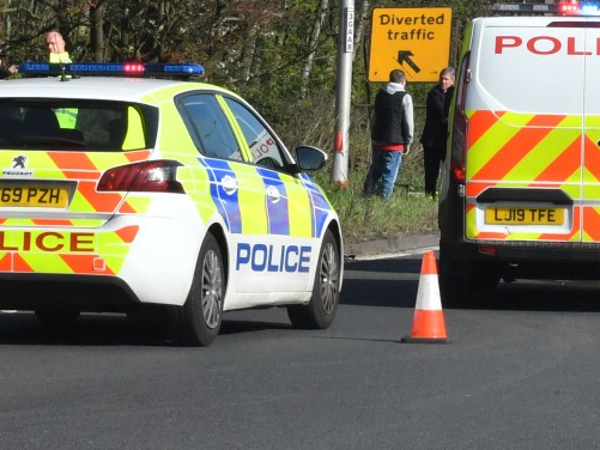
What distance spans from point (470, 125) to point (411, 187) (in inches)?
539

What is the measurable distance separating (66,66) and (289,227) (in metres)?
1.65

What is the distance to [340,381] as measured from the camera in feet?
31.6

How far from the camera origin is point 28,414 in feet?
27.2

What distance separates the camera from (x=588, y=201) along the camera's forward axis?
44.1 ft

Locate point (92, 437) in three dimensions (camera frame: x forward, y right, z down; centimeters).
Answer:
(770, -80, 82)

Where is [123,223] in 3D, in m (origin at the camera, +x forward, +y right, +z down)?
(10.43, -0.92, -0.01)

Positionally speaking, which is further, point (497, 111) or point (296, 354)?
point (497, 111)

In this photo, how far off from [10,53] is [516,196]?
13927mm

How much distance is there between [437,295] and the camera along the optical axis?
37.8ft

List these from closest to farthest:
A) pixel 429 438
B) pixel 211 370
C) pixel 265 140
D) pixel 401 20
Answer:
1. pixel 429 438
2. pixel 211 370
3. pixel 265 140
4. pixel 401 20

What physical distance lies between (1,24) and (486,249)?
1285 cm

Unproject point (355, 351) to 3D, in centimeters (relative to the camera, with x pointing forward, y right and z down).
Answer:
(1106, 31, 70)

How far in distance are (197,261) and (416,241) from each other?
36.0 feet

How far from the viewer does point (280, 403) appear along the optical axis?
8736mm

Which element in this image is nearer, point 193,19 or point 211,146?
point 211,146

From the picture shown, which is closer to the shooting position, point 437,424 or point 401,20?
point 437,424

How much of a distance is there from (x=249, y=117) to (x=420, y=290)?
5.36 feet

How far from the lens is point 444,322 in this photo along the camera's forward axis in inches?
494

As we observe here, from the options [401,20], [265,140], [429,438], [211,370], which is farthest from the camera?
[401,20]

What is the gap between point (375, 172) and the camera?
24513mm

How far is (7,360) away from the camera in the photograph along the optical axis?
405 inches

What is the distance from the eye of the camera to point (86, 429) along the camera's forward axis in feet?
26.0
